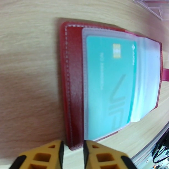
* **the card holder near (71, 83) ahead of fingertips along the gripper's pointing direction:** 1.2 cm
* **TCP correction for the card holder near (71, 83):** Left 0.2 cm / up 5.1 cm
